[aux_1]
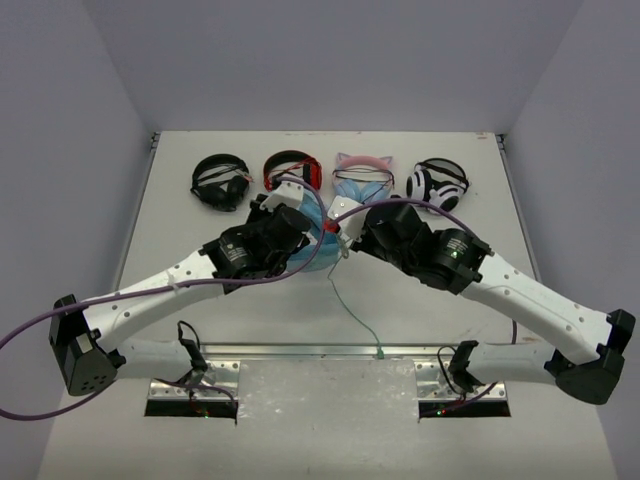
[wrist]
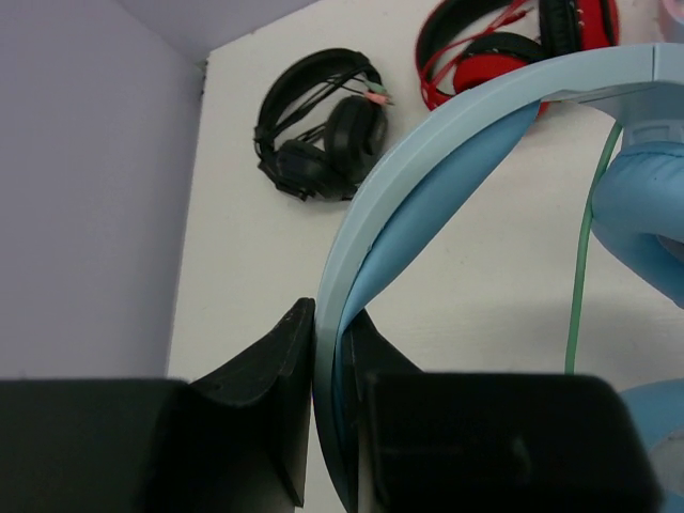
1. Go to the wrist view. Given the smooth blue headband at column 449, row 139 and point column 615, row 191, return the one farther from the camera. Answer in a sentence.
Between the smooth blue headband at column 449, row 139 and point column 615, row 191, the greater distance from the camera belongs to point column 615, row 191.
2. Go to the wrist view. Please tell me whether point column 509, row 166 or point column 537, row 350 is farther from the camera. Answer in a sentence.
Of point column 509, row 166 and point column 537, row 350, the more distant from the viewpoint is point column 509, row 166.
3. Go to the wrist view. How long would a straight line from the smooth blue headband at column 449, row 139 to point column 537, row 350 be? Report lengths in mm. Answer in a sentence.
The smooth blue headband at column 449, row 139 and point column 537, row 350 are 287 millimeters apart.
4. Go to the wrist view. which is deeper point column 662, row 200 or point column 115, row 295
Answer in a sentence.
For point column 662, row 200 versus point column 115, row 295, the deeper object is point column 115, row 295.
